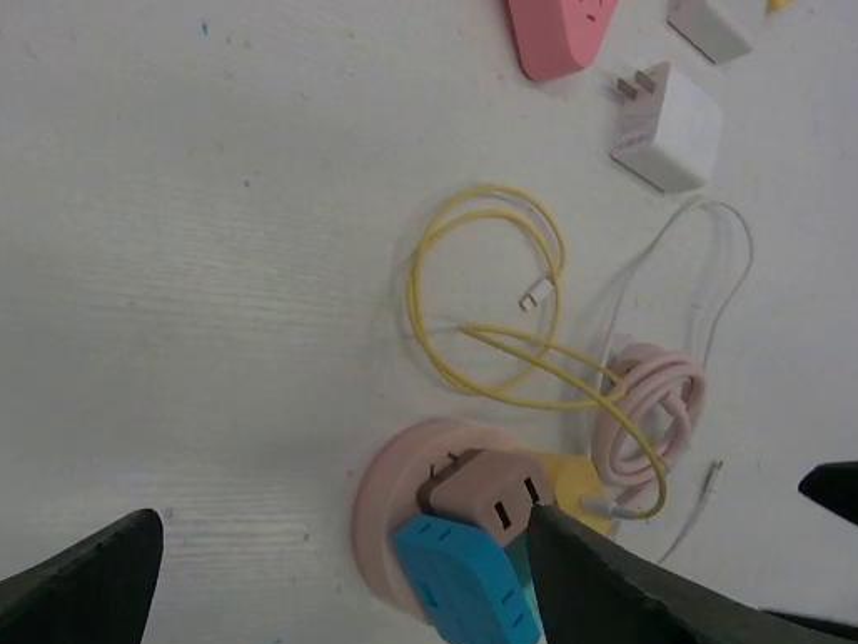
is the white charger located at (671, 124) thinner than 1 in across
(yes/no)

No

How far is the socket located at (396, 501) to the white charger located at (671, 124)? A rough figure will do.

Roughly 11 in in a straight line.

